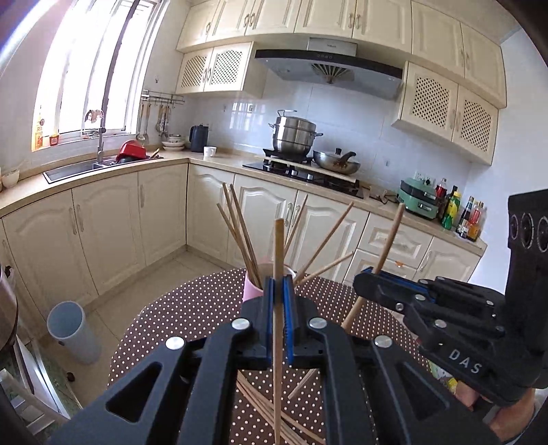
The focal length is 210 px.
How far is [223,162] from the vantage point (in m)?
1.333

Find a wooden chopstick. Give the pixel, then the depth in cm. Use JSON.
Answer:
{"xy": [278, 246], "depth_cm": 14.0}

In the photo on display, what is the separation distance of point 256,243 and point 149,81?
162.3cm

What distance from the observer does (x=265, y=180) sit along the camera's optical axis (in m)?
1.189

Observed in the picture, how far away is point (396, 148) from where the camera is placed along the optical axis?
1326 millimetres

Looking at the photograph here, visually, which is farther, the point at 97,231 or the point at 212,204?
the point at 212,204

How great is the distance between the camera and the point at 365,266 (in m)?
1.128

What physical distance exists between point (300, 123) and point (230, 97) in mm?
871

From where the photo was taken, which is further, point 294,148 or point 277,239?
point 294,148

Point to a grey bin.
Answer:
[73, 332]

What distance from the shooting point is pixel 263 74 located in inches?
56.28

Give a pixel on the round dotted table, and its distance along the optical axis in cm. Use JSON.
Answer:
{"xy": [191, 311], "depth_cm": 34.1}

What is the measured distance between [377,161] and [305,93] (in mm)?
787

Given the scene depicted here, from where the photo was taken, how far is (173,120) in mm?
1627

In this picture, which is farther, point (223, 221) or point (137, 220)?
point (223, 221)

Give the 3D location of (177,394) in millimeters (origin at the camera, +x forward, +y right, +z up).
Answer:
(45, -30, -51)

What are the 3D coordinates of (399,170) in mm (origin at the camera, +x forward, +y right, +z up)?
(1374, 945, 453)

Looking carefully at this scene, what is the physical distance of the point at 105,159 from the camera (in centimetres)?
105.3

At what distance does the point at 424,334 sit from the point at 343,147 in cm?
163.4

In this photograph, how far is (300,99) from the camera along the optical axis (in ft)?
4.835
